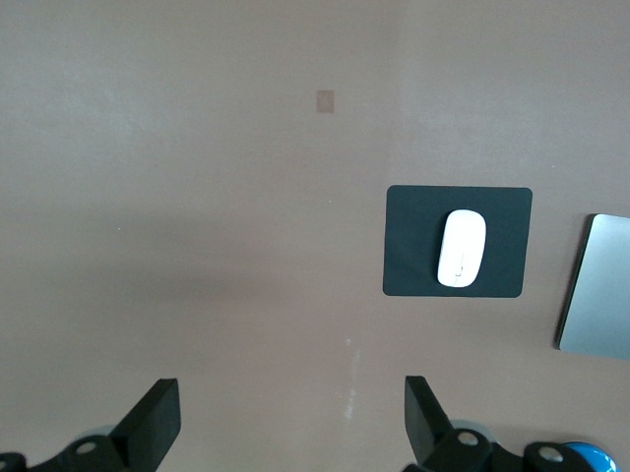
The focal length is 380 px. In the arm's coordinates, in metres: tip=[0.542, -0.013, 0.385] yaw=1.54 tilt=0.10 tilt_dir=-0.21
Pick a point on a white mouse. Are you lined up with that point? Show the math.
White mouse: at (465, 230)
Spot straight below the gripper: (316, 231)
Offset right in the image ≈ 0.208 m
Offset up in the image ≈ 0.001 m
Image right, in the arm's axes = (cos(yaw), sin(yaw)) = (cos(1.54), sin(1.54)) = (0.031, 1.000)
Image up, in the arm's axes = (-sin(yaw), cos(yaw)) = (-1.000, 0.031)
Move = offset right · image right + offset up · image up = 0.208 · (0.031, 1.000) + 0.001 · (-1.000, 0.031) = (0.005, 0.208) m
New position = tip + move = (0.542, -0.013) + (0.005, 0.208) = (0.547, 0.195) m
Length of the move = √(0.005² + 0.208²) = 0.208 m
Lined up (within 0.02 m)? 0.208 ≥ 0.02, so no
